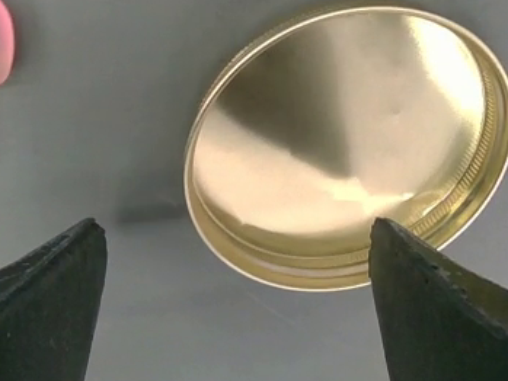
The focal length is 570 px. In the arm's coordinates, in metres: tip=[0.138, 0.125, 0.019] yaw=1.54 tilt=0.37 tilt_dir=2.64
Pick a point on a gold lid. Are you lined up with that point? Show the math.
Gold lid: pixel (363, 114)
Where the gripper would land: (231, 202)
Offset right in the picture ≈ 0.035 m
Offset up in the picture ≈ 0.025 m
Picture right, in the arm's axes = (cos(yaw), sin(yaw)) = (cos(1.54), sin(1.54)) = (0.031, 1.000)
Picture up, in the arm's axes = (-sin(yaw), cos(yaw)) = (-1.000, 0.031)
Move = offset right × picture right + offset up × picture up = 0.035 × (0.031, 1.000) + 0.025 × (-1.000, 0.031) = (-0.024, 0.036) m
New position = tip + move = (0.138, 0.125) + (-0.024, 0.036) = (0.114, 0.161) m
Distance to move = √((-0.024)² + 0.036²) = 0.043 m
Lined up (within 0.02 m)? 0.043 ≥ 0.02, so no
